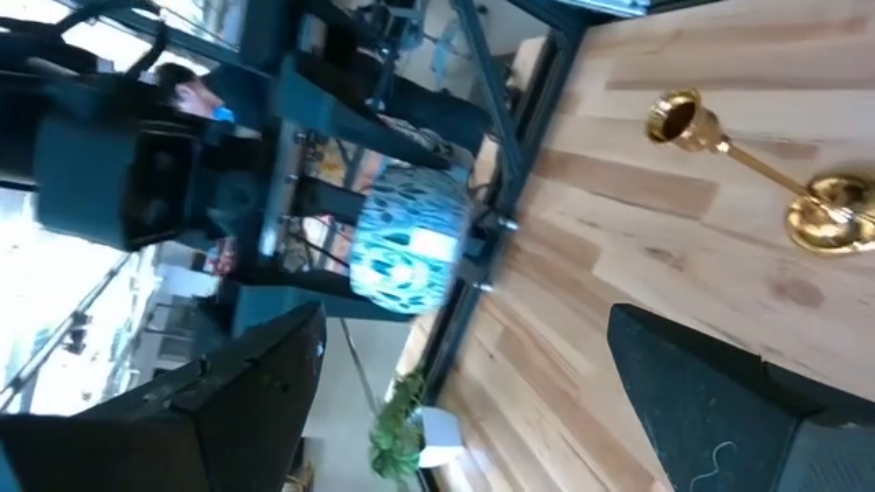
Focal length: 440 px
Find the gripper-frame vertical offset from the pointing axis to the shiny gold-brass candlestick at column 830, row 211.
You'd move 2.6 cm down.

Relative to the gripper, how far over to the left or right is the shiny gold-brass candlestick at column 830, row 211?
I'd say 27.1 cm right.

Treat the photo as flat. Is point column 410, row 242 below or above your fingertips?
In the photo, point column 410, row 242 is above the fingertips.

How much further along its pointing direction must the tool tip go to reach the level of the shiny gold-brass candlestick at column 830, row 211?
That'd be 21.1 cm.

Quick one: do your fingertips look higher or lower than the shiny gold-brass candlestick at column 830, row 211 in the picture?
The fingertips are lower in the picture.

